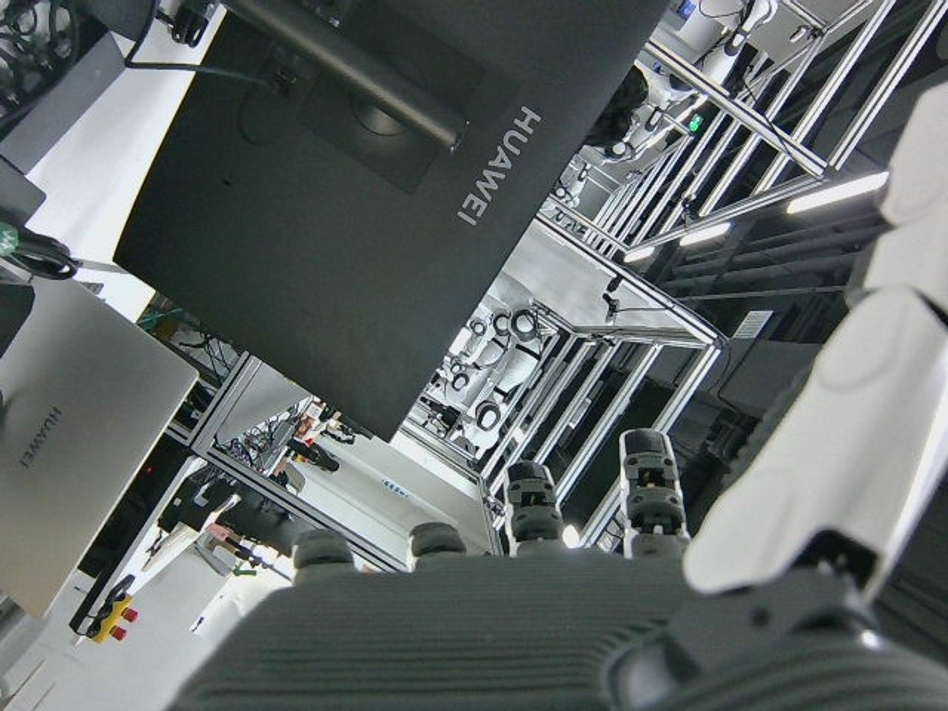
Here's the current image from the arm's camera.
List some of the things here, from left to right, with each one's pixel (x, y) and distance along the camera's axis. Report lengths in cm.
- silver Huawei laptop: [89, 394]; 73.7 cm
- black Huawei monitor: [336, 243]; 60.6 cm

